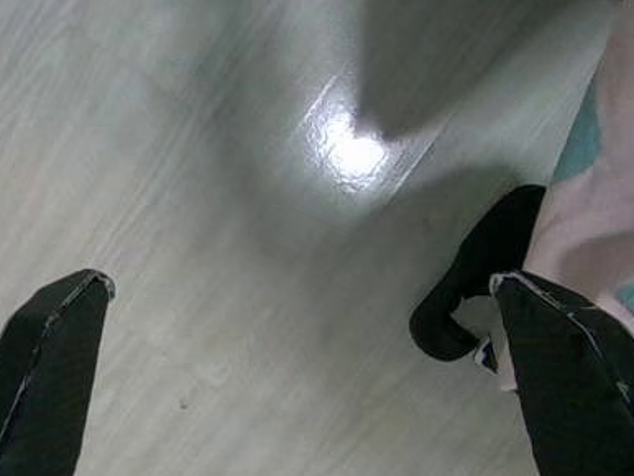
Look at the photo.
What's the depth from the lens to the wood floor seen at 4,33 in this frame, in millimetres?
548 millimetres
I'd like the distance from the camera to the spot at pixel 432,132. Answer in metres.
0.568 metres
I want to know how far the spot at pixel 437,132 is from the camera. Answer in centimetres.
56.8 centimetres
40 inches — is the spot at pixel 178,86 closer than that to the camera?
yes
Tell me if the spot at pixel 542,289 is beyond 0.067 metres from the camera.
yes
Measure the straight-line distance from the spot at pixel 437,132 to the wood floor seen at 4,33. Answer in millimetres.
382 millimetres
